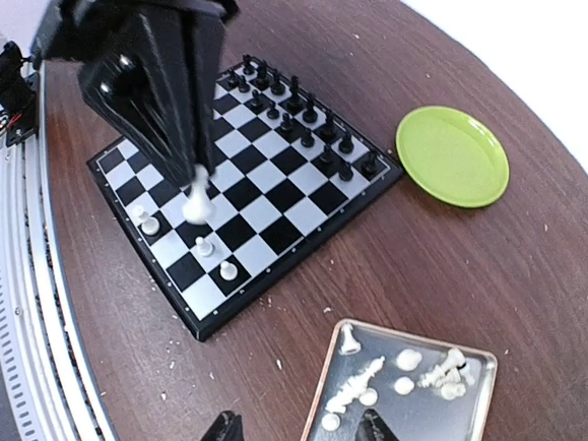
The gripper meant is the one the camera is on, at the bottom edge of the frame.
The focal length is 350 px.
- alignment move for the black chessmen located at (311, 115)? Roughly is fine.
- right: 19 mm and up: 67 mm
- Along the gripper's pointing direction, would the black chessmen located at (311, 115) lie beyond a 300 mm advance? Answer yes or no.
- yes
